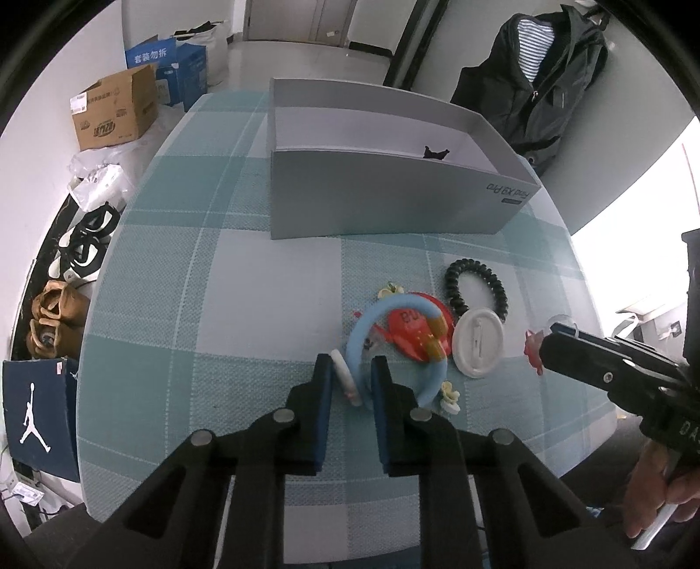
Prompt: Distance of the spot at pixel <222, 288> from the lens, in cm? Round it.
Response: 13 centimeters or so.

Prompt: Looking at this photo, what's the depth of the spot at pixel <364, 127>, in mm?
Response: Around 182 millimeters.

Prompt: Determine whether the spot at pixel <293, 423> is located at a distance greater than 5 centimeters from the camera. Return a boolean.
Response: True

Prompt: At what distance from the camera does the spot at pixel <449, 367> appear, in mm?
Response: The depth is 143 millimeters.

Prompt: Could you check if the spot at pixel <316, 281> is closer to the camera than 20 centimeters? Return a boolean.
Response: True

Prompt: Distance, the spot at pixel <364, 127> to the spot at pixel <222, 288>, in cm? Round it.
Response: Around 16 centimeters, point to point.

